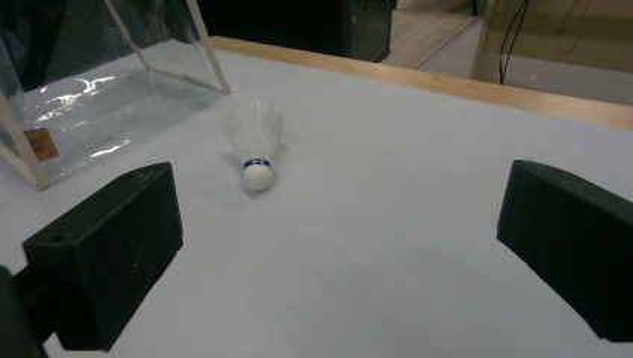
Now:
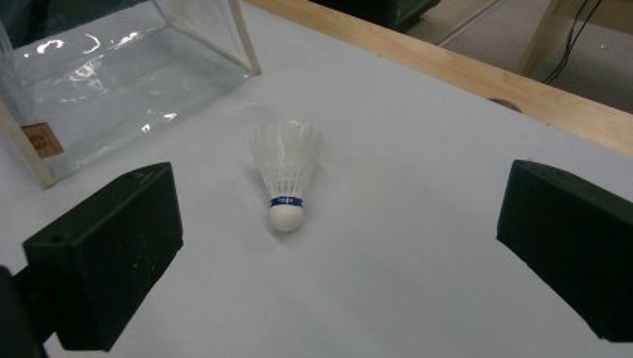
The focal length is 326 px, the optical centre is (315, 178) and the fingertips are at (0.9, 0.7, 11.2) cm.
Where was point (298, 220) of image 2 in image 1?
[268, 178]
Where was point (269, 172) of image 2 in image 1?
[239, 143]
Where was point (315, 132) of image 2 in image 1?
[276, 110]
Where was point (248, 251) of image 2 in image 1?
[227, 209]
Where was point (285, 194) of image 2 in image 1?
[255, 157]
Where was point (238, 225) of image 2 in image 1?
[217, 193]
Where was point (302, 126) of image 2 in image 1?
[263, 105]
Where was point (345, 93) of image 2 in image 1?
[302, 97]
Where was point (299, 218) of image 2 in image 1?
[268, 177]
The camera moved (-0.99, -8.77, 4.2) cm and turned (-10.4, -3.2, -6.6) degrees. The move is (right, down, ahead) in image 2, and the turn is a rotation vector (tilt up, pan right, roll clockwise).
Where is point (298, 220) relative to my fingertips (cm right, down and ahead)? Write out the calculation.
Match in image 1: (268, 178)
Lens distortion: small
Corrected for the turn = (268, 178) rotated by (10.4, 3.2, 6.6) degrees = (290, 114)
Disparity in y = 114 - 220 = -106 px
Pixels from centre = 114 - 178 = -64 px
Depth = (focal length × move down - pixels from centre × move ahead) / disparity = (326 × (-8.77) - (-64) × 4.2) / (-106) = (-2859.02 - (-268.8)) / (-106) = -2590.22 / (-106) = 24.4 cm
Right of the camera = (x - centre x) × depth / focal length = (298 - 315) × 24.4 / 326 = -1.3 cm
Down from the camera = (y - centre y) × depth / focal length = (220 - 178) × 24.4 / 326 = 3.1 cm
From the fingertips = (right, down, depth) - fingertips = (-1.3, 3.1, 24.4) - (0.9, 0.7, 11.2) = (-2.2, 2.4, 13.2) cm
If I closed now, would that point be between the fingertips? no
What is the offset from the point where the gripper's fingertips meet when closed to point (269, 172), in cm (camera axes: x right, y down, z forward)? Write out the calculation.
Match in image 1: (239, 143)
Lens distortion: small
Corrected for the turn = (239, 143) rotated by (10.4, 3.2, 6.6) degrees = (263, 74)
Disparity in y = 74 - 172 = -98 px
Pixels from centre = 74 - 178 = -104 px
Depth = (focal length × move down - pixels from centre × move ahead) / disparity = (326 × (-8.77) - (-104) × 4.2) / (-98) = (-2859.02 - (-436.8)) / (-98) = -2422.22 / (-98) = 24.7 cm
Right of the camera = (x - centre x) × depth / focal length = (269 - 315) × 24.7 / 326 = -3.5 cm
Down from the camera = (y - centre y) × depth / focal length = (172 - 178) × 24.7 / 326 = -0.5 cm
From the fingertips = (right, down, depth) - fingertips = (-3.5, -0.5, 24.7) - (0.9, 0.7, 11.2) = (-4.4, -1.2, 13.5) cm
If I closed now, would that point be between the fingertips? no
